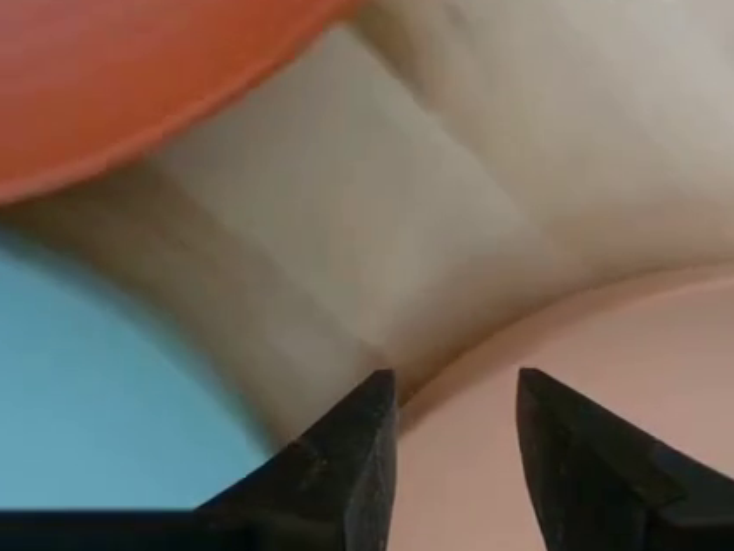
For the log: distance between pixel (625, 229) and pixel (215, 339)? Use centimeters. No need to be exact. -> Approx. 9 cm.
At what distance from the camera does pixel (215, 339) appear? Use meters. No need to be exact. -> Approx. 0.13 m.
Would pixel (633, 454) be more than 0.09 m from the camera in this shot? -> No.
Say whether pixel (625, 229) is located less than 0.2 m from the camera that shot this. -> Yes.
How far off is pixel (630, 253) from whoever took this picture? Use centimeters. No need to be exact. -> Approx. 12 cm.
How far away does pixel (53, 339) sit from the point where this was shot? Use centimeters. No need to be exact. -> Approx. 12 cm.
